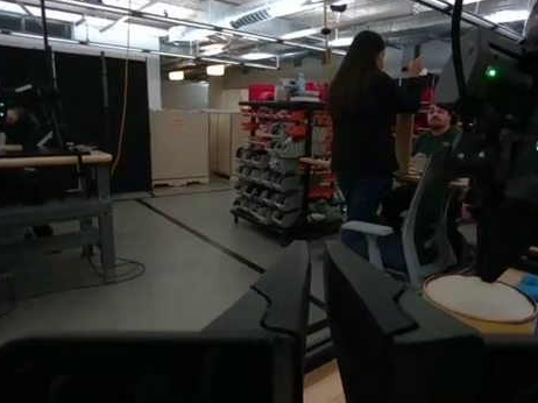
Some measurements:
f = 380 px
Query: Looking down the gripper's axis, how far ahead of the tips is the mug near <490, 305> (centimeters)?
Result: 17.5 centimeters.
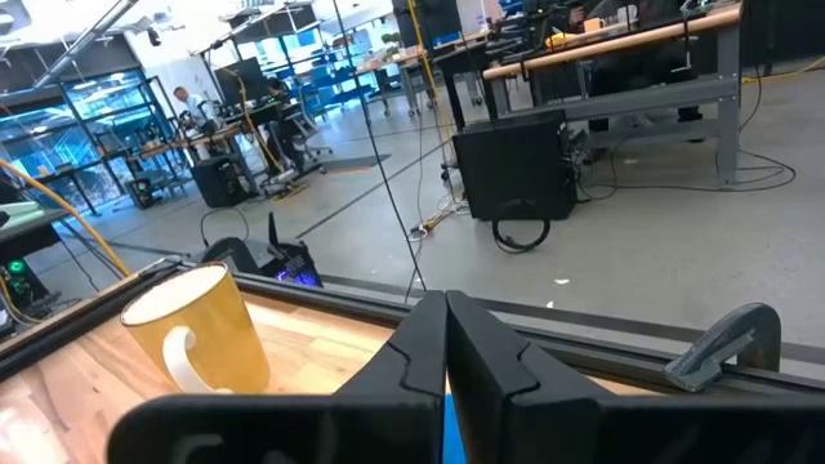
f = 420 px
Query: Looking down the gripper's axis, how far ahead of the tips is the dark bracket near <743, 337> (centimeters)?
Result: 13.5 centimeters.
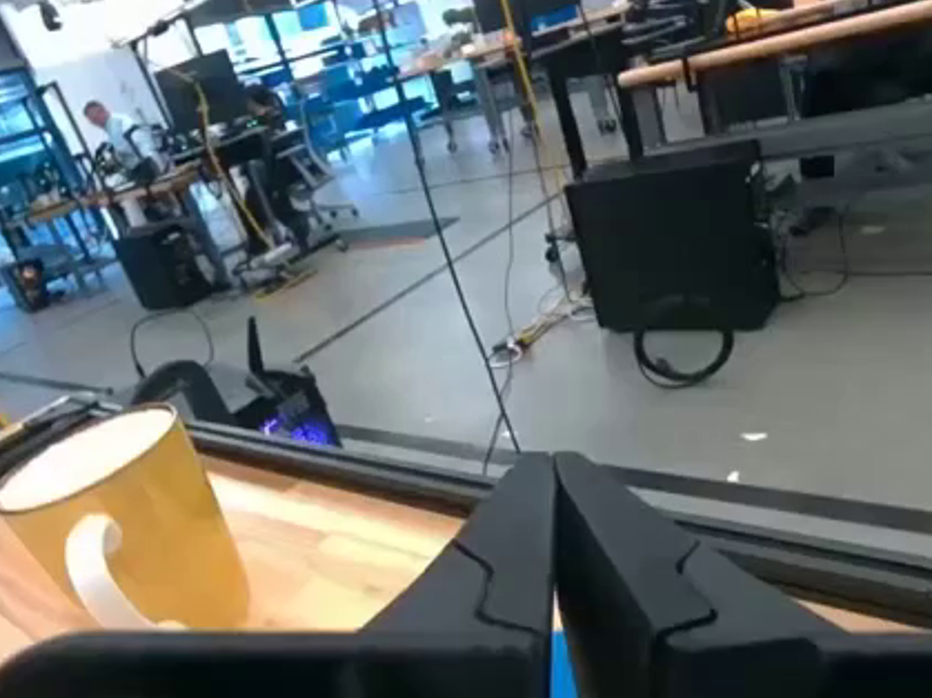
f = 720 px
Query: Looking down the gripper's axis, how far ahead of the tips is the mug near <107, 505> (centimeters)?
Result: 19.9 centimeters.
